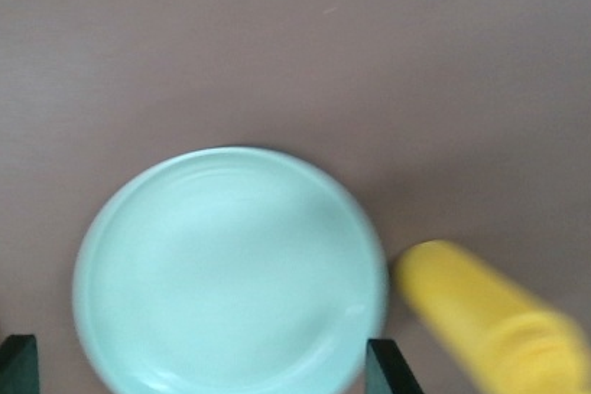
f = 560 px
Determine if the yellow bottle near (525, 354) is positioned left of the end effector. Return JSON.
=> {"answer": false}
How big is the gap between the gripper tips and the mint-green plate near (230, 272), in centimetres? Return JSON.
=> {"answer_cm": 22.2}
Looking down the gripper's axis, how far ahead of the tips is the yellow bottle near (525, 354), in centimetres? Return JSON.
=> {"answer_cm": 8.0}
